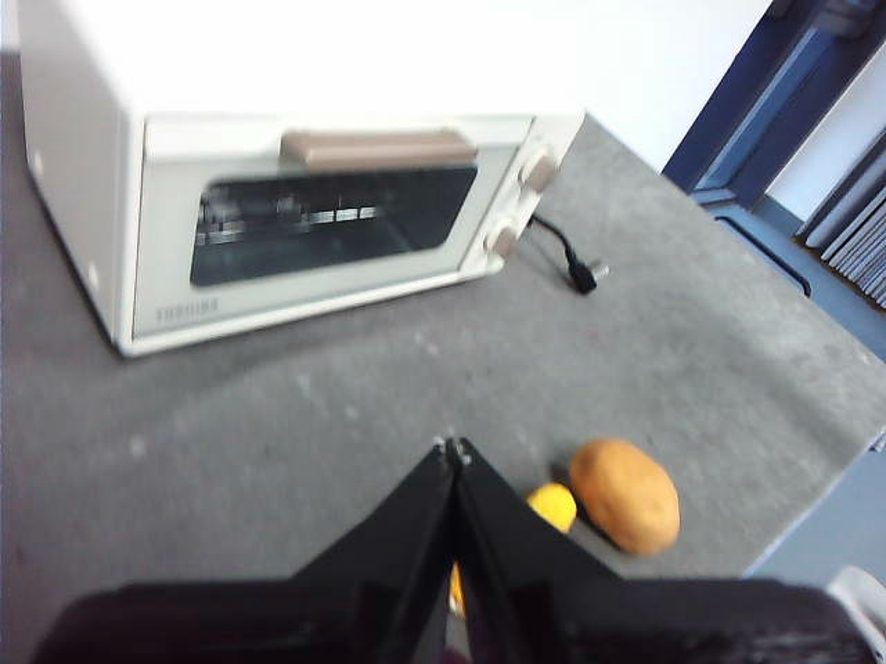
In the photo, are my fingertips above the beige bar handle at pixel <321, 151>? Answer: No.
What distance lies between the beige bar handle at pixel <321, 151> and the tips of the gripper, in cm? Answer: The fingertips are 28.3 cm from the beige bar handle at pixel <321, 151>.
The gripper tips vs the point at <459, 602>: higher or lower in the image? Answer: The gripper tips are higher in the image.
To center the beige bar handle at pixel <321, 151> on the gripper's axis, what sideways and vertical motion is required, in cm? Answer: To line the gripper up with the beige bar handle at pixel <321, 151> in its own frame, it should move 7.6 cm to the left and 4.2 cm up.
